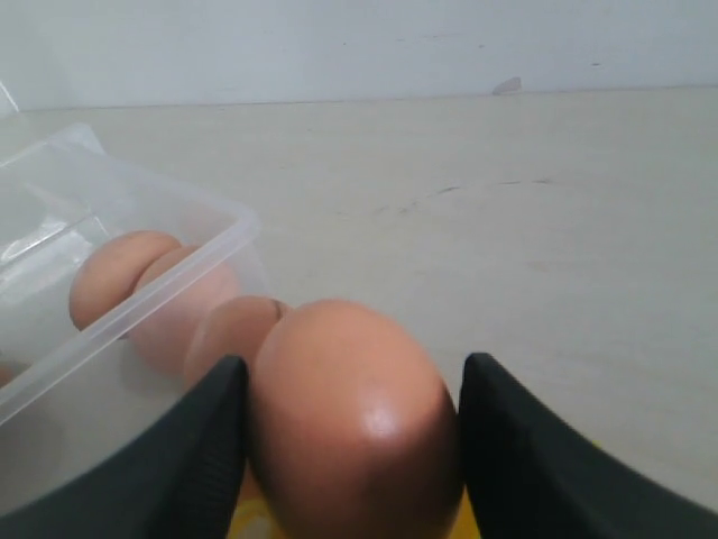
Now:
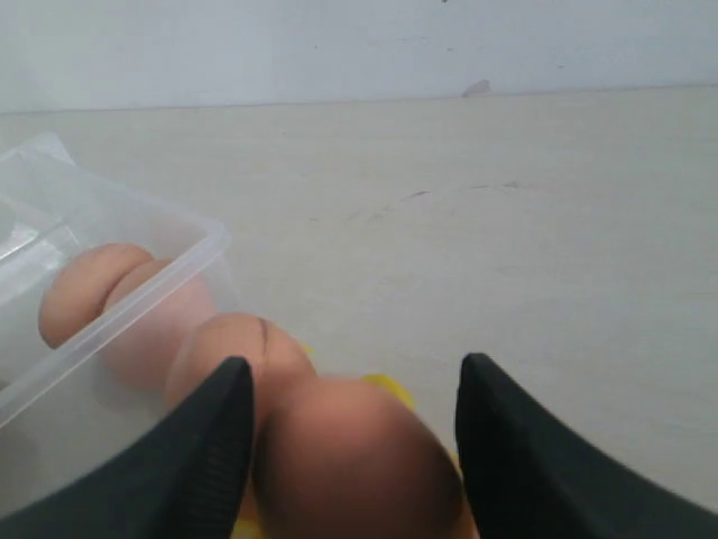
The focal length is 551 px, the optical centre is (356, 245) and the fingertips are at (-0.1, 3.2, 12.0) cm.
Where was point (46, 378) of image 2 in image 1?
[70, 361]
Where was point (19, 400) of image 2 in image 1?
[41, 382]
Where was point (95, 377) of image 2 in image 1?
[123, 358]
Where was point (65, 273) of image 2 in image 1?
[94, 258]
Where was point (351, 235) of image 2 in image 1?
[378, 229]
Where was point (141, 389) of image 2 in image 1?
[166, 374]
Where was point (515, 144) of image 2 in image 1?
[545, 141]
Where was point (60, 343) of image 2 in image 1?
[86, 325]
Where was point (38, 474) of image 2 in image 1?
[63, 454]
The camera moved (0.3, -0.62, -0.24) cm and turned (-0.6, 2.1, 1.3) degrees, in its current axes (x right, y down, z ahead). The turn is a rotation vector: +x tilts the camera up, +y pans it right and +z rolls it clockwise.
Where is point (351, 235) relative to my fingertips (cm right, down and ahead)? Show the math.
Same point in image 1: (378, 229)
Lens distortion: small
With the camera's turn undone = (378, 229) rotated by (0.6, -2.1, -1.3) degrees = (357, 223)
Parallax in y = 223 − 235 = -12 px
Pixels from centre = 223 − 245 = -22 px
Depth = (focal length × move down − pixels from centre × move ahead) / parallax = (551 × (-0.62) − (-22) × (-0.24)) / (-12) = (-341.62 − 5.28) / (-12) = -346.9 / (-12) = 28.9 cm
Right of the camera = (x − centre x) × depth / focal length = (351 − 356) × 28.9 / 551 = -0.3 cm
Down from the camera = (y − centre y) × depth / focal length = (235 − 245) × 28.9 / 551 = -0.5 cm
Offset = (right, down, depth) − fingertips = (-0.3, -0.5, 28.9) − (-0.1, 3.2, 12.0) = (-0.2, -3.7, 16.9) cm
Between the fingers? no
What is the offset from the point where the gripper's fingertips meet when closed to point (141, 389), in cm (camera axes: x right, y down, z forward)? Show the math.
Same point in image 1: (166, 374)
Lens distortion: small
With the camera's turn undone = (166, 374) rotated by (0.6, -2.1, -1.3) degrees = (147, 374)
Parallax in y = 374 − 389 = -15 px
Pixels from centre = 374 − 245 = 129 px
Depth = (focal length × move down − pixels from centre × move ahead) / parallax = (551 × (-0.62) − 129 × (-0.24)) / (-15) = (-341.62 − (-30.96)) / (-15) = -310.66 / (-15) = 20.7 cm
Right of the camera = (x − centre x) × depth / focal length = (141 − 356) × 20.7 / 551 = -8.1 cm
Down from the camera = (y − centre y) × depth / focal length = (389 − 245) × 20.7 / 551 = 5.4 cm
Offset = (right, down, depth) − fingertips = (-8.1, 5.4, 20.7) − (-0.1, 3.2, 12.0) = (-8.0, 2.2, 8.7) cm
Between the fingers? no
